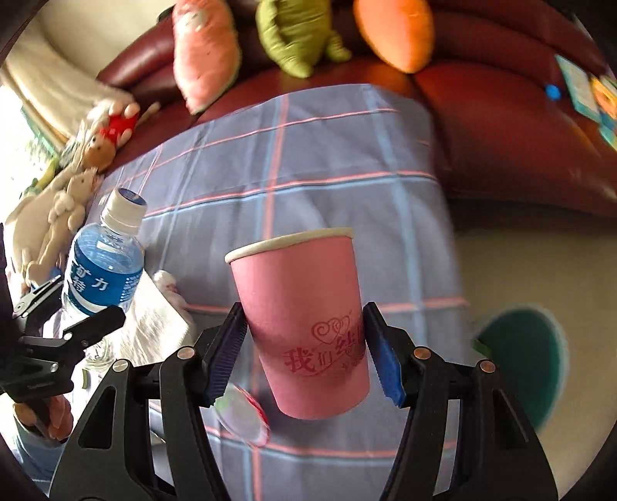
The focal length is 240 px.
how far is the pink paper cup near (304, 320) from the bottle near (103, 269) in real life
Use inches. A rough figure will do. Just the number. 5
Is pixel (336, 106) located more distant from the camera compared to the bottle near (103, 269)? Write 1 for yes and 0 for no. 1
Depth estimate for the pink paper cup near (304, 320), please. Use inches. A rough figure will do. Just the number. 3
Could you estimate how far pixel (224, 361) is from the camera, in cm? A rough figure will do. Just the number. 8
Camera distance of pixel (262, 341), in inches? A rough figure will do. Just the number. 4
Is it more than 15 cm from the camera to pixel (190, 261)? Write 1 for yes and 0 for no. 1
